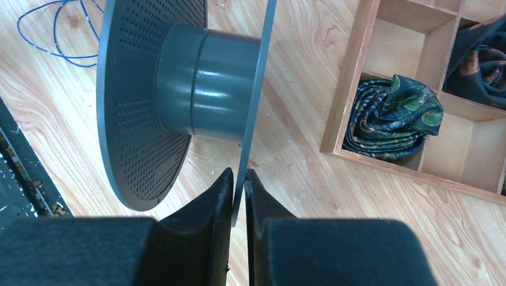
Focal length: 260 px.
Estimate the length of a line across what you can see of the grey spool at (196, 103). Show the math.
Physical span ≈ 6.5 cm
Opposite edges: (97, 89), (256, 112)
Span in pixels = √((256 - 97)² + (112 - 89)²) = 161 px
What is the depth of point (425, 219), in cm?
30.2
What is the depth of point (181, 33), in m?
0.15
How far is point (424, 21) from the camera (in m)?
0.28
